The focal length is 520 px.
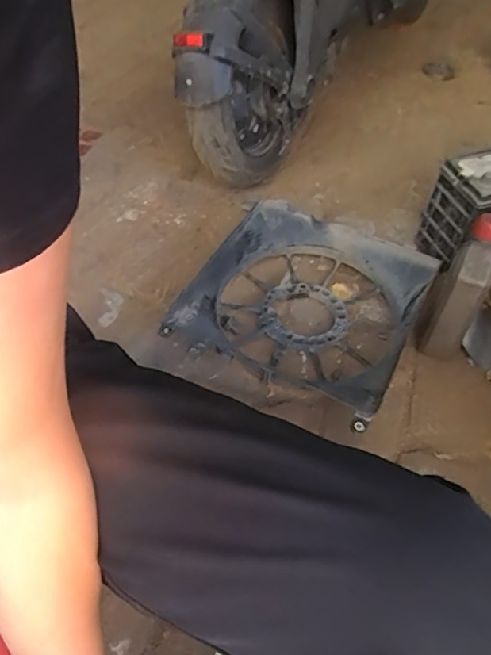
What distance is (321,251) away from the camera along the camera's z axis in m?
1.04

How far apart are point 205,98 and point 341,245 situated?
0.37m

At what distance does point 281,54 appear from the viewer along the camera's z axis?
1055 millimetres

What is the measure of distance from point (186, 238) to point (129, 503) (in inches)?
33.31

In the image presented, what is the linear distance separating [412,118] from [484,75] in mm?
390

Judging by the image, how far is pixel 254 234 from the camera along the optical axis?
1010 millimetres

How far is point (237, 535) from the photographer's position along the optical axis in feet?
0.87

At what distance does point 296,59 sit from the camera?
106.4 cm

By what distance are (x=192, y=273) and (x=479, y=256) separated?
50.9 centimetres

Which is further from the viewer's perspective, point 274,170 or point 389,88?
point 389,88

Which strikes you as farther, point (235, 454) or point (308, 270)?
point (308, 270)

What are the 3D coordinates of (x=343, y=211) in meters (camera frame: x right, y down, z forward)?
(0.216, -0.256, 1.153)

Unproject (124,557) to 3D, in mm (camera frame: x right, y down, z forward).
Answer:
(-75, 144, 316)

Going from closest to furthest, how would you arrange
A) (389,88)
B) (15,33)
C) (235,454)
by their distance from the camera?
(15,33)
(235,454)
(389,88)

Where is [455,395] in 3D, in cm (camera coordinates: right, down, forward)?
(35.2, 11.4, 86.1)

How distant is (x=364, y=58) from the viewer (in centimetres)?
162.0

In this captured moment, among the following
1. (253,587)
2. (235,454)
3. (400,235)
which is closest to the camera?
(253,587)

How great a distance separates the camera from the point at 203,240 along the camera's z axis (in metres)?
1.11

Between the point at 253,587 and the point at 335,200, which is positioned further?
the point at 335,200

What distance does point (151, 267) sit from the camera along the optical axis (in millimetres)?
1016

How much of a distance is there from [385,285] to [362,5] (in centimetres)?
77.1

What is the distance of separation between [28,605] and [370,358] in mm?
694

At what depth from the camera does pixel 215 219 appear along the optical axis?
3.744ft
